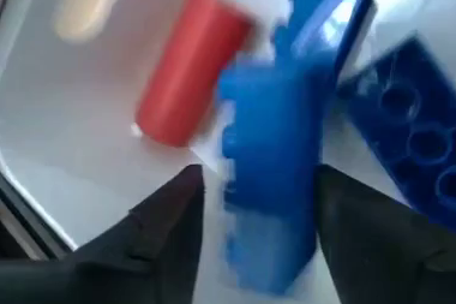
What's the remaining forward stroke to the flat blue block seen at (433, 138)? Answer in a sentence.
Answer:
Looking down the gripper's axis, the fingertips are behind the flat blue block seen at (433, 138) by 1.0 cm.
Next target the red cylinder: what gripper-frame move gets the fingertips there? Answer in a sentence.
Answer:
For the jaws to reach the red cylinder, they need to travel 2.3 cm left, 1.7 cm up and 4.6 cm forward.
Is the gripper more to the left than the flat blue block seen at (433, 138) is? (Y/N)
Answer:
Y.
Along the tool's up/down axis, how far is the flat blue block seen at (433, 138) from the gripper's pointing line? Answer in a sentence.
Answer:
The vertical component of the flat blue block seen at (433, 138)'s offset from the gripper axis, in the wrist image, is 1.0 cm up.
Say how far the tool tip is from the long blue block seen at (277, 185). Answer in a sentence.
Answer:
From the fingertips, the distance to the long blue block seen at (277, 185) comes to 0.6 cm.
